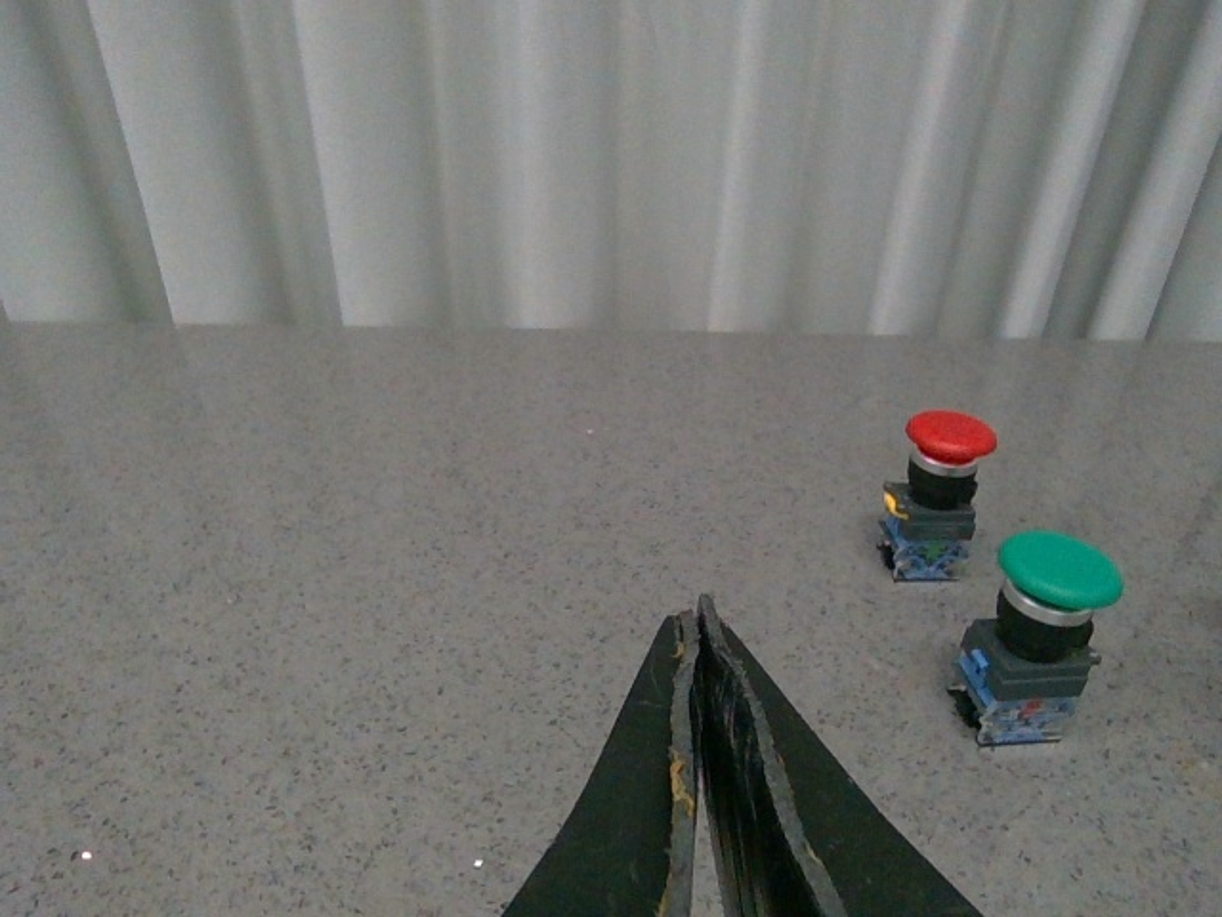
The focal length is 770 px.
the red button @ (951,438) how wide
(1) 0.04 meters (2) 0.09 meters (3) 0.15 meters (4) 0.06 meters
1
